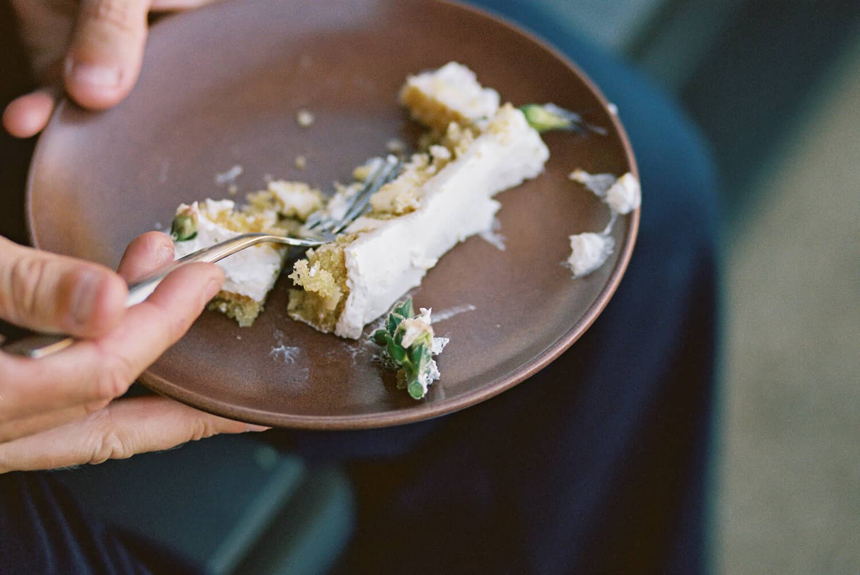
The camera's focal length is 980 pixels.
> Is the green sprig on cake near (410, 348) small enough across to fit a 30 millimeters opening?
yes
> Is the small green leaf near (544, 118) small enough across to fit a 20 millimeters opening?
yes
> Is the cake piece with frosting near (414, 223) small enough across to fit a 13 millimeters opening?
no
